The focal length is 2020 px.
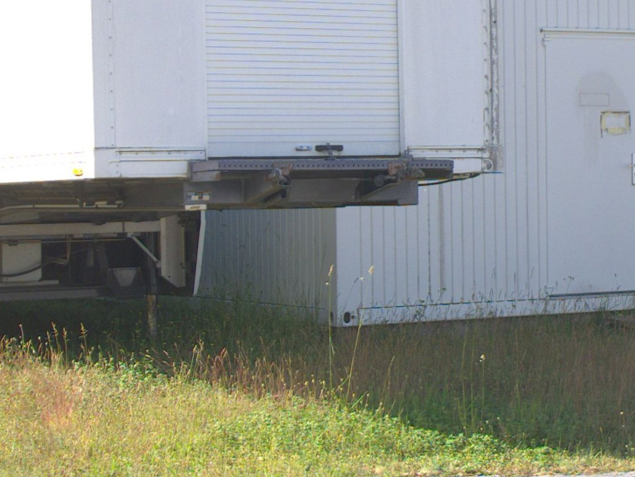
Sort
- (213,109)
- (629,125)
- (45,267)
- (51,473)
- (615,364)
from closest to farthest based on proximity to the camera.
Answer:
1. (51,473)
2. (213,109)
3. (615,364)
4. (45,267)
5. (629,125)

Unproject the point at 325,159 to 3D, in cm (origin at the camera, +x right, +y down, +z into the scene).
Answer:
(4, -42, 1081)

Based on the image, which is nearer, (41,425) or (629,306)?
(41,425)

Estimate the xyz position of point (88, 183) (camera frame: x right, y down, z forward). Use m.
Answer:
(-1.18, -0.28, 10.40)

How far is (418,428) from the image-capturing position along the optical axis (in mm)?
10293

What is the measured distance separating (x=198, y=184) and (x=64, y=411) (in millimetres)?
1429

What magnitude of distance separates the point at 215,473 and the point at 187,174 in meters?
1.71

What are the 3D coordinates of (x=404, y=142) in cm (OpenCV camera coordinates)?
(48, -52, 1106)

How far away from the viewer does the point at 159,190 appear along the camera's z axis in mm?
11058

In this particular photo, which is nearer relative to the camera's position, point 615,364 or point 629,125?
point 615,364

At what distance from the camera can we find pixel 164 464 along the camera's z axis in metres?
9.64

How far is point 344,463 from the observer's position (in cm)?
978

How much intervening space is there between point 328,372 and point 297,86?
157 cm

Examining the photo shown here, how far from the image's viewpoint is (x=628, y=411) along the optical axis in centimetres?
1075

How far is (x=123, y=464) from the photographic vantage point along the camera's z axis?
31.5 feet

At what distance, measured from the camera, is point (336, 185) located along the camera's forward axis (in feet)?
34.8

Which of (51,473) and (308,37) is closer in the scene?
(51,473)

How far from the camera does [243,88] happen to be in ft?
34.6

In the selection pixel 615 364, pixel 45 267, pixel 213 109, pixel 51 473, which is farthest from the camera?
pixel 45 267

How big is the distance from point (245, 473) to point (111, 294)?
5.27 meters

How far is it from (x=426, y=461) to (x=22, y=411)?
2216 millimetres

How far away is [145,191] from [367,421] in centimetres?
185

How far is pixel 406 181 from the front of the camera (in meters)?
10.6
